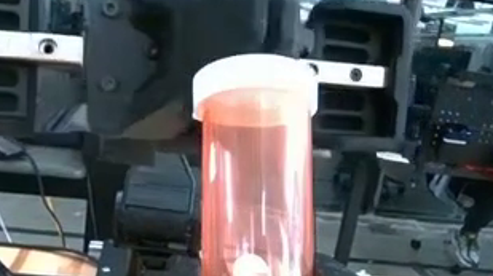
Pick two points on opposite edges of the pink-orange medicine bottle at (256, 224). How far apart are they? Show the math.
True size ≈ 2.1 cm
Edge pixels: (203, 224), (313, 224)
Apparent size = 313 − 203 = 110 px
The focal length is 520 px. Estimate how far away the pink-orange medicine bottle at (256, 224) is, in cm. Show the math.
Depth = focal length × true size ÷ apparent size = 520 × 2.1 ÷ 110 = 9.9 cm
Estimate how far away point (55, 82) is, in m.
0.182
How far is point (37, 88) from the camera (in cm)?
18.1
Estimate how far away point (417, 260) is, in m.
3.104
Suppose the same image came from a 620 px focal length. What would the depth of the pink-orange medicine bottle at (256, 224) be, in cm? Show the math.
Depth = focal length × true size ÷ apparent size = 620 × 2.1 ÷ 110 = 11.8 cm
